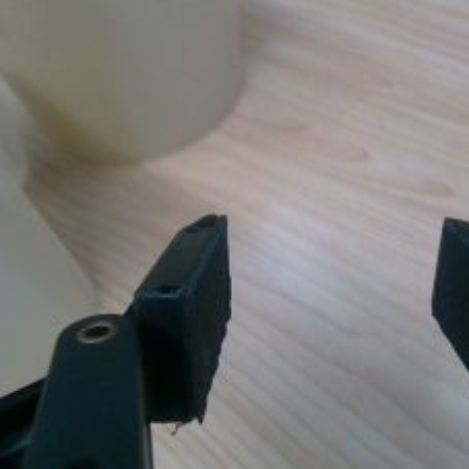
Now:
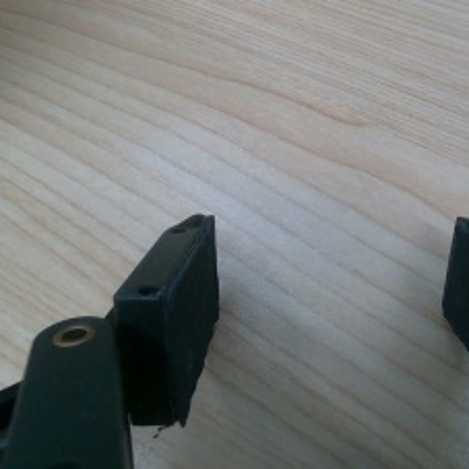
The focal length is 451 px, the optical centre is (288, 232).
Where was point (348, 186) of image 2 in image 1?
[344, 387]
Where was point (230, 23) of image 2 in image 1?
[269, 235]
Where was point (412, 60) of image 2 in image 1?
[399, 276]
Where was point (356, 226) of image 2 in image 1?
[348, 420]
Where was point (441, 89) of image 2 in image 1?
[418, 304]
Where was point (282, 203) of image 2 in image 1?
[298, 398]
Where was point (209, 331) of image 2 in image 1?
on the gripper
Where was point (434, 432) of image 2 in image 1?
out of view
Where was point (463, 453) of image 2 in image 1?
out of view
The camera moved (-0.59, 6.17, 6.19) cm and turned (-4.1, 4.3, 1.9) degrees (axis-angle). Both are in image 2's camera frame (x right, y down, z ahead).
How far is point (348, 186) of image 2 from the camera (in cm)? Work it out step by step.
In image 1: (344, 387)
Lens distortion: small
Without the rotation = (344, 387) rotated by (4.1, -4.3, -1.9) degrees = (313, 349)
Disparity in y = 349 - 186 = 163 px
Pixels from centre = 349 - 232 = 117 px
Depth = (focal length * move down - pixels from centre * move ahead) / disparity = (451 * 6.17 - 117 * 6.19) / 163 = (2782.67 - 724.23) / 163 = 2058.44 / 163 = 12.6 cm
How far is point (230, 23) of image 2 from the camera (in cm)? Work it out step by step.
In image 1: (269, 235)
Lens distortion: small
Without the rotation = (269, 235) rotated by (4.1, -4.3, -1.9) degrees = (234, 204)
Disparity in y = 204 - 23 = 181 px
Pixels from centre = 204 - 232 = -28 px
Depth = (focal length * move down - pixels from centre * move ahead) / disparity = (451 * 6.17 - (-28) * 6.19) / 181 = (2782.67 - (-173.32)) / 181 = 2955.99 / 181 = 16.3 cm
